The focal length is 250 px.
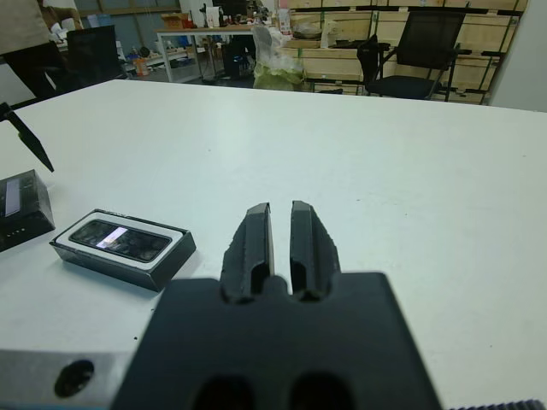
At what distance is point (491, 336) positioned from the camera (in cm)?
15.7

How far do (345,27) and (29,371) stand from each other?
2890 mm

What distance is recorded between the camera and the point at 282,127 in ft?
1.451

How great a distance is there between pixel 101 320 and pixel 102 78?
2.363 meters

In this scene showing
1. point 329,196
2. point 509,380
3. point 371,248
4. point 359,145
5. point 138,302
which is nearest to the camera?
point 509,380

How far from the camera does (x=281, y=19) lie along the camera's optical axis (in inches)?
96.37

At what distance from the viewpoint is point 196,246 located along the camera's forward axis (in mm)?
223

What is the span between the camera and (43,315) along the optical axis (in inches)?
6.96

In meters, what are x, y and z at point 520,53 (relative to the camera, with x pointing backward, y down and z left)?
(-1.773, -1.215, -1.746)

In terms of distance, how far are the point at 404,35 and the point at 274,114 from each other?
2071 millimetres

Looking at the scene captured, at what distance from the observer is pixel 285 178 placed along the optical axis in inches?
12.36

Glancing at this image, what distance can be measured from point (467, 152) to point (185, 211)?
0.377 metres

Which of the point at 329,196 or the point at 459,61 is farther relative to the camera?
the point at 459,61

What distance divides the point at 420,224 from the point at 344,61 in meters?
2.403

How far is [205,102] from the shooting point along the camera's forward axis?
57.1cm

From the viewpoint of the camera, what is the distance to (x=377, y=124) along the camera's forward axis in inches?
17.30

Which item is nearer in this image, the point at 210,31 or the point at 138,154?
the point at 138,154

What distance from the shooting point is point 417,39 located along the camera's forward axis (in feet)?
6.135

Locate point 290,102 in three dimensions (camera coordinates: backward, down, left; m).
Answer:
(-0.553, -0.256, -0.017)

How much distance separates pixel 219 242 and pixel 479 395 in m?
0.205

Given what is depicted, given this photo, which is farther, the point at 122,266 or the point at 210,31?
the point at 210,31

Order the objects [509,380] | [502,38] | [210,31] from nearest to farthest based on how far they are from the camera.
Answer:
[509,380], [502,38], [210,31]

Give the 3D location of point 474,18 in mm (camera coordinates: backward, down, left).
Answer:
(-1830, -1505, -1439)
